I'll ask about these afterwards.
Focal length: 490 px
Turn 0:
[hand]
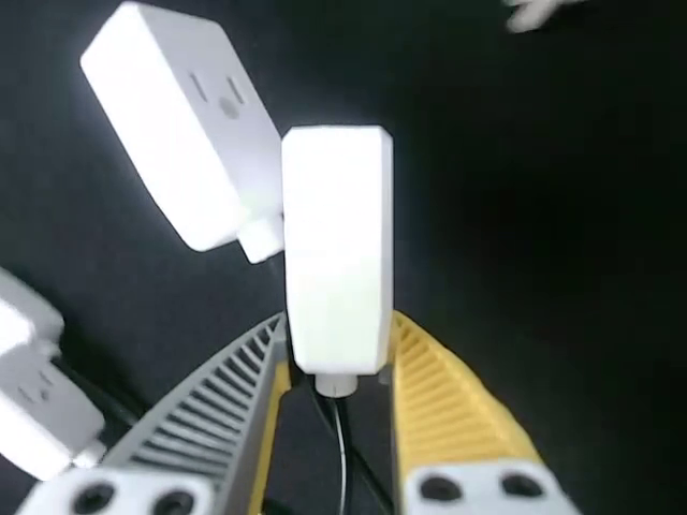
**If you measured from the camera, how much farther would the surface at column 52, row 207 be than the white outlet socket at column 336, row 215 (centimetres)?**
12 centimetres

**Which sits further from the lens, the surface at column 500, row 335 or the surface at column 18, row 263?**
The surface at column 18, row 263

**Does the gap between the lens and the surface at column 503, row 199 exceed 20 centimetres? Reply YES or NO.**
NO

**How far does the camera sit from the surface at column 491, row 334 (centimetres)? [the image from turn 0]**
16 centimetres

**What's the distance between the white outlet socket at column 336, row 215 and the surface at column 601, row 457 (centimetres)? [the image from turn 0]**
12 centimetres

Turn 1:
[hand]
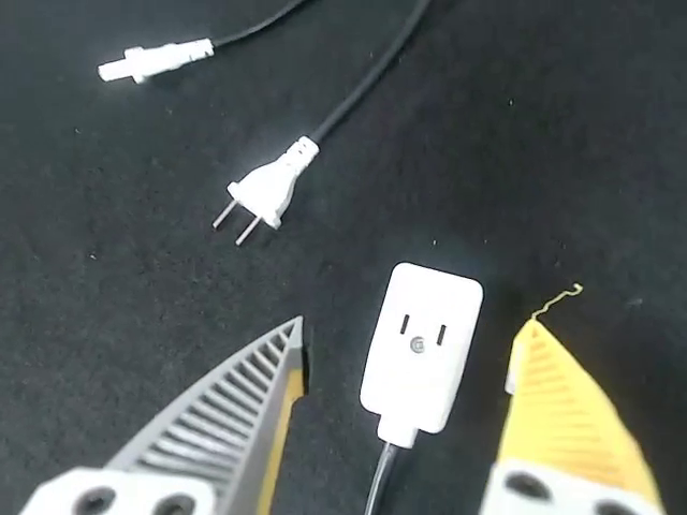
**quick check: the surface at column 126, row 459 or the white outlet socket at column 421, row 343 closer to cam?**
The surface at column 126, row 459

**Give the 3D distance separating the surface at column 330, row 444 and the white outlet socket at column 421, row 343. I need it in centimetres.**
5 centimetres

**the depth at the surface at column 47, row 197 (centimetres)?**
24 centimetres

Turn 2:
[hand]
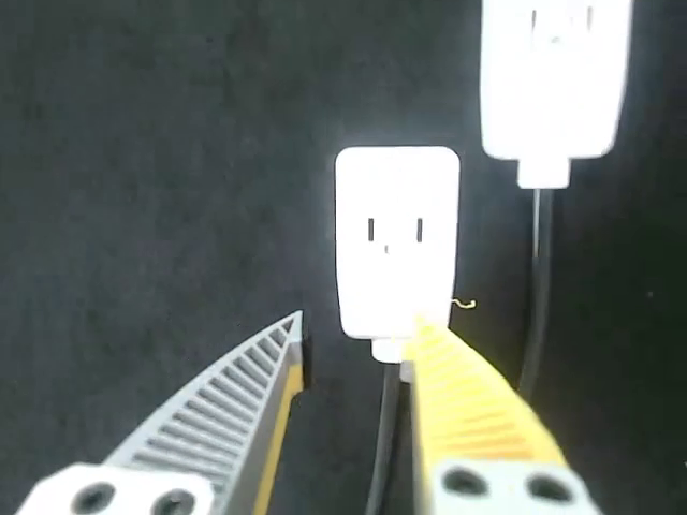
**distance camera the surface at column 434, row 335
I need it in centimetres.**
11 centimetres

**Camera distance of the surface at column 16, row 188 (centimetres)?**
15 centimetres

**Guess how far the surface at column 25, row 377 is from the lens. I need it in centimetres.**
16 centimetres

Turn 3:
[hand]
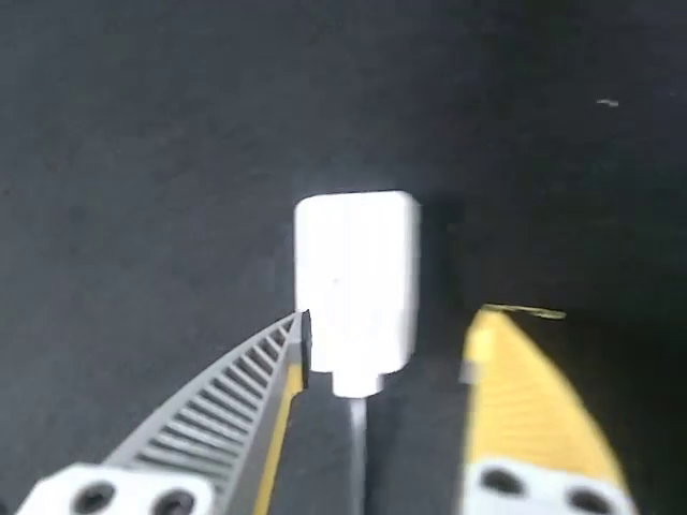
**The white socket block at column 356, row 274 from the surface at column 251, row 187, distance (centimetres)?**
6 centimetres

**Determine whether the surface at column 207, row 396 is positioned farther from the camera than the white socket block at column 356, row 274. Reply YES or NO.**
NO

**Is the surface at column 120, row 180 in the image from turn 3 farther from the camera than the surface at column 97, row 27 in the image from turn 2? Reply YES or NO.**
YES

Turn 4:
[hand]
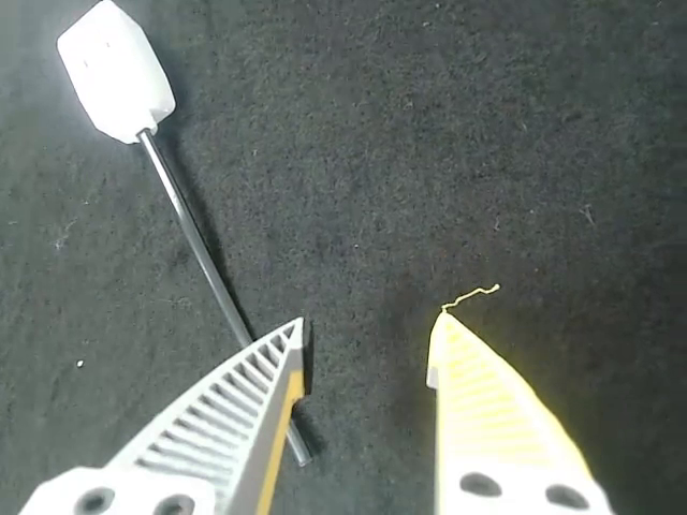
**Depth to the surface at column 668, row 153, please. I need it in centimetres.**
14 centimetres

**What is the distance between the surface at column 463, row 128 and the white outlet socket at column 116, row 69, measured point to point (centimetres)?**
13 centimetres

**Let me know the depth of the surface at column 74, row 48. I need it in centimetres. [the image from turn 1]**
27 centimetres

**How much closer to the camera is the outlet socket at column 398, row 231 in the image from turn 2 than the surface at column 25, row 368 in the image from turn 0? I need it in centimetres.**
7 centimetres

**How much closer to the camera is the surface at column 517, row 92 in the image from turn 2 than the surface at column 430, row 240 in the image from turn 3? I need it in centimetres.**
4 centimetres

